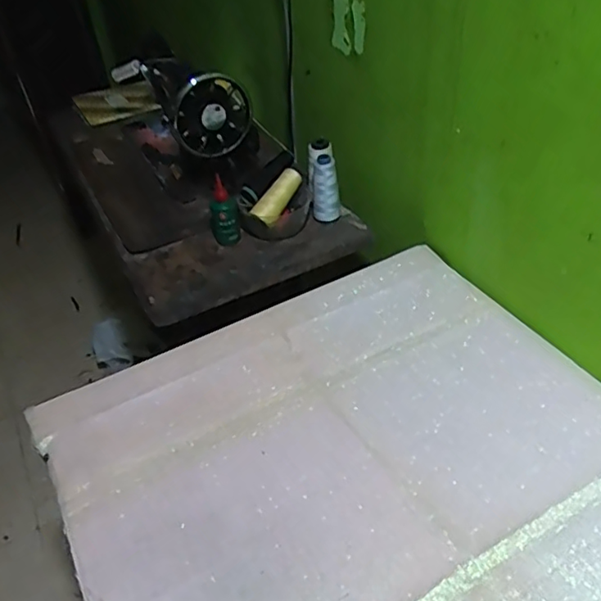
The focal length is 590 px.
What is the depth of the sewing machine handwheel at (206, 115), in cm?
98.2
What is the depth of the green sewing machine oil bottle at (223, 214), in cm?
95.7
